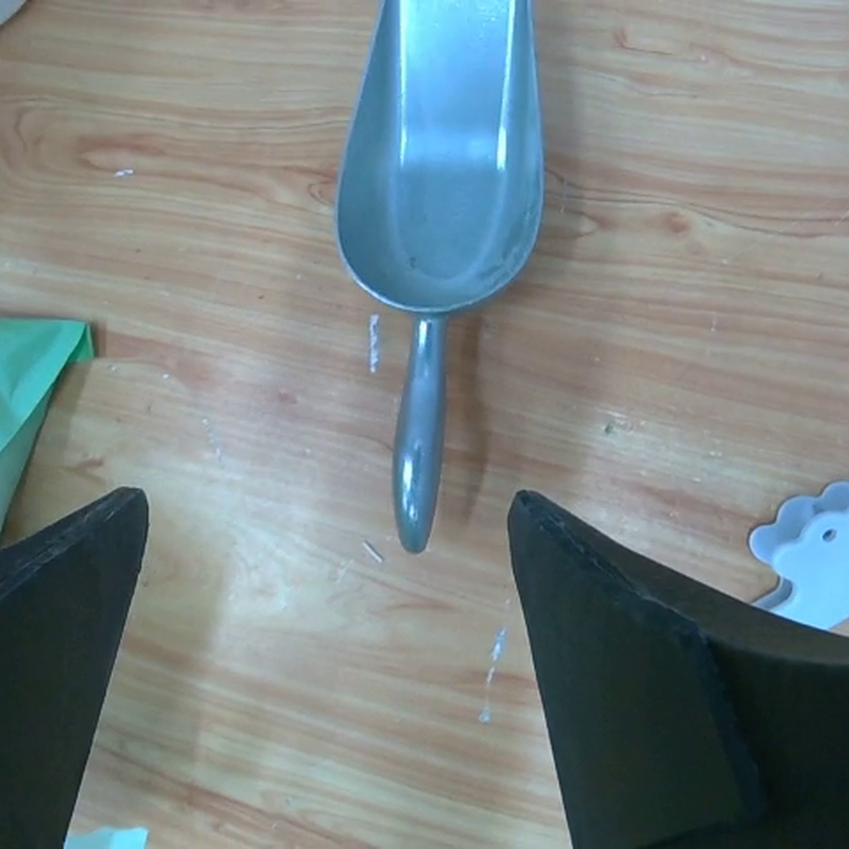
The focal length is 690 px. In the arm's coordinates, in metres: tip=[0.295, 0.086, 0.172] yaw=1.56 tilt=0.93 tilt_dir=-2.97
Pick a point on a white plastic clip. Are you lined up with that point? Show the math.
White plastic clip: at (833, 547)
Going straight down, the gripper lands at: (407, 484)
Error right in the image ≈ 0.154 m
Error up in the image ≈ -0.022 m
Image right, in the arm's axes = (cos(yaw), sin(yaw)) = (cos(1.56), sin(1.56)) = (0.011, 1.000)
Image up, in the arm's axes = (-sin(yaw), cos(yaw)) = (-1.000, 0.011)
Move = error right × image right + error up × image up = 0.154 × (0.011, 1.000) + (-0.022) × (-1.000, 0.011) = (0.024, 0.154) m
Goal = tip + move = (0.295, 0.086) + (0.024, 0.154) = (0.319, 0.240) m
Length of the move = √(0.024² + 0.154²) = 0.156 m
Lined up (within 0.02 m)? 0.156 ≥ 0.02, so no
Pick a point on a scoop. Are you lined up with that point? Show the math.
Scoop: at (441, 186)
Going straight down, the gripper lands at: (407, 484)
Error right in the image ≈ 0.011 m
Error up in the image ≈ 0.122 m
Image right, in the arm's axes = (cos(yaw), sin(yaw)) = (cos(1.56), sin(1.56)) = (0.011, 1.000)
Image up, in the arm's axes = (-sin(yaw), cos(yaw)) = (-1.000, 0.011)
Move = error right × image right + error up × image up = 0.011 × (0.011, 1.000) + 0.122 × (-1.000, 0.011) = (-0.122, 0.012) m
Goal = tip + move = (0.295, 0.086) + (-0.122, 0.012) = (0.173, 0.098) m
Length of the move = √((-0.122)² + 0.012²) = 0.123 m
Lined up (within 0.02 m)? 0.123 ≥ 0.02, so no
